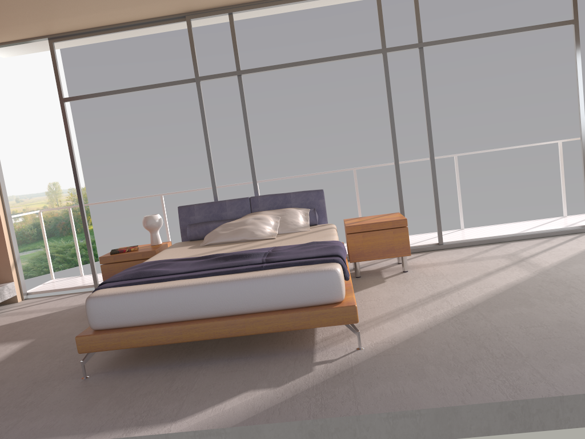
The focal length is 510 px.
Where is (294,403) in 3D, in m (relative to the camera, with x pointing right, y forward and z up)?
(0.01, 2.77, -1.01)

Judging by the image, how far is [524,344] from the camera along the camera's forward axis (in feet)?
10.3

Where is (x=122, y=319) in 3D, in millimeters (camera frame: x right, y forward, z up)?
(-1184, 3531, -699)

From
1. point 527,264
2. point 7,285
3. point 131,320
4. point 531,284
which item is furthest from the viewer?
point 7,285

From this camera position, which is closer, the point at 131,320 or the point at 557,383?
the point at 557,383

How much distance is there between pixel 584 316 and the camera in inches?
135

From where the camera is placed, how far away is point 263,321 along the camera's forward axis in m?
3.42

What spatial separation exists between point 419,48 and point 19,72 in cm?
2163

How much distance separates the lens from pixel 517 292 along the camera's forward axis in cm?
412

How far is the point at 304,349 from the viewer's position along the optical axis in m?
3.53

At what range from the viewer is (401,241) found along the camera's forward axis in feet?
17.0

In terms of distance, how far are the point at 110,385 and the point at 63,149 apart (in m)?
22.6

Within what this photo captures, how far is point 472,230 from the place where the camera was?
21.9 feet

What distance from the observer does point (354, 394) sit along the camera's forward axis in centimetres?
279

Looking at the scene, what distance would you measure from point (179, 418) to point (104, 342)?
1.02 metres

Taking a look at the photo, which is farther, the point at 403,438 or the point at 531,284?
the point at 531,284

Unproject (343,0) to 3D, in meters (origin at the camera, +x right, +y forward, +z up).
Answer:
(0.63, 6.27, 2.71)

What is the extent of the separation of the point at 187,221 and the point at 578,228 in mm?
4553

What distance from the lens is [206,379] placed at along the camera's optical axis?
325 cm

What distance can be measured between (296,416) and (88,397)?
1.46 meters

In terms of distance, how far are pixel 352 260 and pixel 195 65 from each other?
2950 mm

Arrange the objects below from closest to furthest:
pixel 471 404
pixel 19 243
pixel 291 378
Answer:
1. pixel 471 404
2. pixel 291 378
3. pixel 19 243

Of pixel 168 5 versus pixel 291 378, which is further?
pixel 168 5
